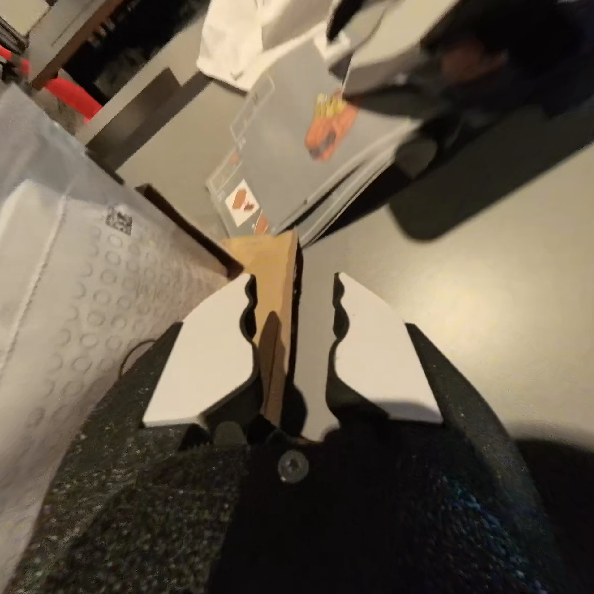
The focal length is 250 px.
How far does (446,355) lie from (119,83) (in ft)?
13.18

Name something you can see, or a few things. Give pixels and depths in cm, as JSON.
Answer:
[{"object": "white paper bag", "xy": [80, 289], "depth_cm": 9.9}, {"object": "instruction booklet", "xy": [289, 154], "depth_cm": 19.0}, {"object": "grey bench", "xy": [450, 305], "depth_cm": 14.4}]

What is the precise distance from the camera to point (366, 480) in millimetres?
47

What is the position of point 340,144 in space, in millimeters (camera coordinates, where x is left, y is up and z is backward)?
(-29, 102, -166)

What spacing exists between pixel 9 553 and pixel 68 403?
0.04 metres

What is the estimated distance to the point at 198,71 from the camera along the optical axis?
13.30 inches

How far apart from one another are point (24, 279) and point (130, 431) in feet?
0.23

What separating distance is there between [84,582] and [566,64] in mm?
300

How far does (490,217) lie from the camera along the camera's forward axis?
0.15 meters

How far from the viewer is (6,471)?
0.256 ft

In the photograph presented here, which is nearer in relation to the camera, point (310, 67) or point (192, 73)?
point (310, 67)

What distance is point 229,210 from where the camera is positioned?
23.0 cm

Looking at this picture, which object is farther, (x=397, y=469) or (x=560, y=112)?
(x=560, y=112)

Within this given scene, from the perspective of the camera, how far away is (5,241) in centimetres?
8.1

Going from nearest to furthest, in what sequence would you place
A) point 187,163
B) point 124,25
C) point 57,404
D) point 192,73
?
point 57,404
point 187,163
point 192,73
point 124,25

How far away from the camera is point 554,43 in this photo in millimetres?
117

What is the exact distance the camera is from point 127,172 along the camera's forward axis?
32.9 cm

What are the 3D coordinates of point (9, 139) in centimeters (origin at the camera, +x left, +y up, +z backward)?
(9.4, 5.2, -8.2)
